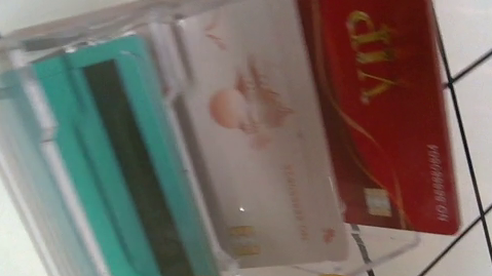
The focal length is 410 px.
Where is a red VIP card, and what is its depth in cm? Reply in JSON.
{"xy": [369, 26], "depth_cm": 12.2}
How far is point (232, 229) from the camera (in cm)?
13.5
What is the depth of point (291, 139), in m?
0.12
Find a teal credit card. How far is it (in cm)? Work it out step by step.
Position in the image: (116, 141)
Edge pixels: (74, 186), (179, 153)
Apparent size = √((179 - 74)² + (186 - 153)²) = 110 px
Real size ≈ 3.1 cm
Distance from the camera = focal length · real size / apparent size = 410 · 3.1 / 110 = 11.6 cm
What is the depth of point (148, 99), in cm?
10.8
